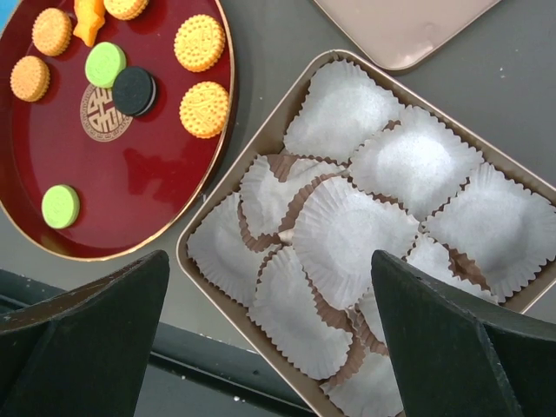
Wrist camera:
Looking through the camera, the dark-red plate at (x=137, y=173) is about thirty-two centimetres away.
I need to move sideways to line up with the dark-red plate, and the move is thirteen centimetres left.
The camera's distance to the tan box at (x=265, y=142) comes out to twenty-five centimetres.
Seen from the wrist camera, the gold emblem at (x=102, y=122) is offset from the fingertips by seventeen centimetres left.
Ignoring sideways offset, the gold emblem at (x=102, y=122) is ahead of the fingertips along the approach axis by twenty centimetres.
